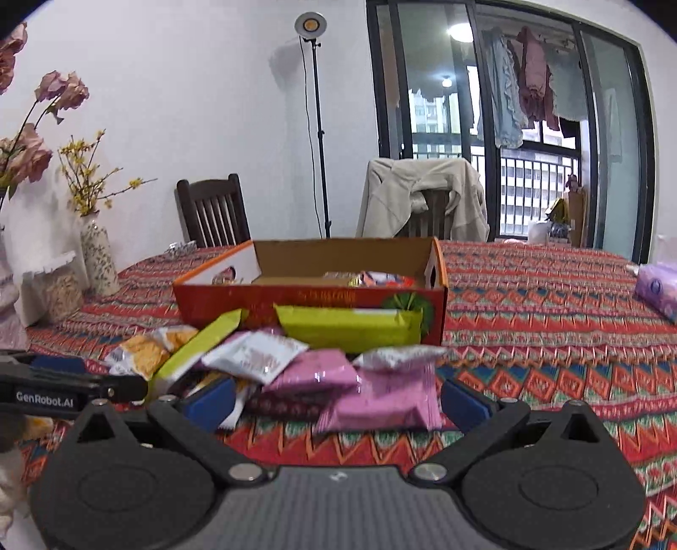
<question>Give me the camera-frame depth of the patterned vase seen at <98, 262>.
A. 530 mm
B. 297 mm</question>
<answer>A. 530 mm</answer>
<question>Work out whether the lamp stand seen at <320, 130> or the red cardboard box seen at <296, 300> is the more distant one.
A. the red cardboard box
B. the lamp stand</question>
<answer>B. the lamp stand</answer>
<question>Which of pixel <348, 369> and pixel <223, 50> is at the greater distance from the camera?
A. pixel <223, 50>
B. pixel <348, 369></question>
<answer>A. pixel <223, 50></answer>
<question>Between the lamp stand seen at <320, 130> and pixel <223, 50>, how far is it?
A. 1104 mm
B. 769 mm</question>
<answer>B. 769 mm</answer>
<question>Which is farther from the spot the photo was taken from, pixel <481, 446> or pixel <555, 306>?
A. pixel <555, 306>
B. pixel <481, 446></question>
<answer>A. pixel <555, 306></answer>
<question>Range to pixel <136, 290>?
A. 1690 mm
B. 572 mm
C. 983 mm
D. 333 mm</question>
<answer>B. 572 mm</answer>
